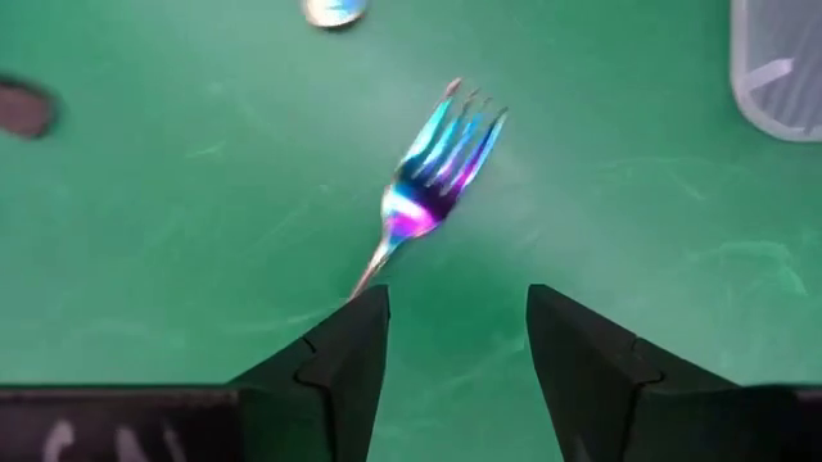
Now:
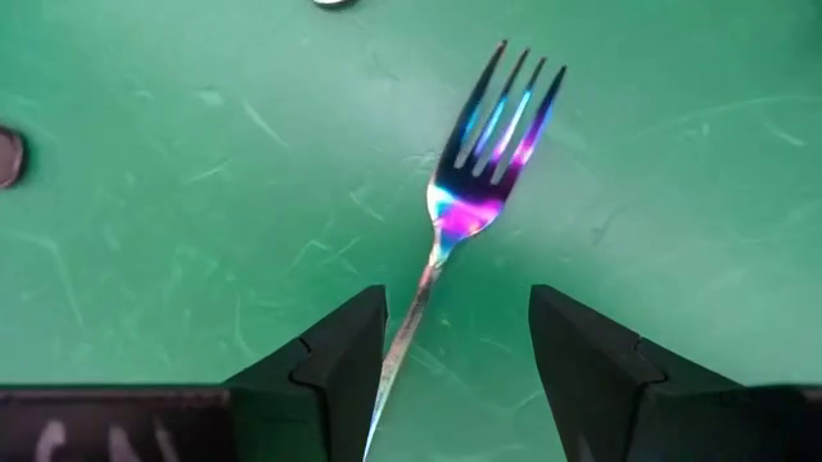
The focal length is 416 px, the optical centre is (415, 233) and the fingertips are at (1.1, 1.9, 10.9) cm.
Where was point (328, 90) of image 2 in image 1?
[314, 99]
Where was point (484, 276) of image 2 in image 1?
[425, 274]
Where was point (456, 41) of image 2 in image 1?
[422, 75]
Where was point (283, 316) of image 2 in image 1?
[243, 287]
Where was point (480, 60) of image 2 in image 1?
[440, 93]
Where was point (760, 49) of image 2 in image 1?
[673, 118]
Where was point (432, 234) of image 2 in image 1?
[381, 231]
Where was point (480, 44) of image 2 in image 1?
[441, 79]
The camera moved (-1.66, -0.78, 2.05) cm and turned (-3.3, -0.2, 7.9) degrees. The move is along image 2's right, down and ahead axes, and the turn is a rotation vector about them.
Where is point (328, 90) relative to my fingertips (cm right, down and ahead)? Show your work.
Match in image 1: (314, 99)
Lens distortion: small
With the camera's turn undone = (314, 99) rotated by (3.3, 0.2, -7.9) degrees = (294, 88)
Shift in x = 294 - 328 = -34 px
Pixels from centre = 294 - 415 = -121 px
Depth = (focal length * move right - pixels from centre * move ahead) / shift = (416 * (-1.66) - (-121) * 2.05) / (-34) = (-690.56 - (-248.05)) / (-34) = -442.51 / (-34) = 13.0 cm
Right of the camera = (x - centre x) * depth / focal length = (328 - 415) * 13.0 / 416 = -2.7 cm
Down from the camera = (y - centre y) * depth / focal length = (90 - 233) * 13.0 / 416 = -4.5 cm
From the fingertips = (right, down, depth) - fingertips = (-2.7, -4.5, 13.0) - (1.1, 1.9, 10.9) = (-3.8, -6.4, 2.1) cm
Is that point where the fingertips would close? no
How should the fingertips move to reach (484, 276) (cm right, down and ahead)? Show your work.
Match in image 1: (425, 274)
Lens distortion: small
With the camera's turn undone = (425, 274) rotated by (3.3, 0.2, -7.9) degrees = (430, 248)
Shift in x = 430 - 484 = -54 px
Pixels from centre = 430 - 415 = 15 px
Depth = (focal length * move right - pixels from centre * move ahead) / shift = (416 * (-1.66) - 15 * 2.05) / (-54) = (-690.56 - 30.75) / (-54) = -721.31 / (-54) = 13.4 cm
Right of the camera = (x - centre x) * depth / focal length = (484 - 415) * 13.4 / 416 = 2.2 cm
Down from the camera = (y - centre y) * depth / focal length = (276 - 233) * 13.4 / 416 = 1.4 cm
From the fingertips = (right, down, depth) - fingertips = (2.2, 1.4, 13.4) - (1.1, 1.9, 10.9) = (1.1, -0.5, 2.5) cm
Is that point where the fingertips would close? no
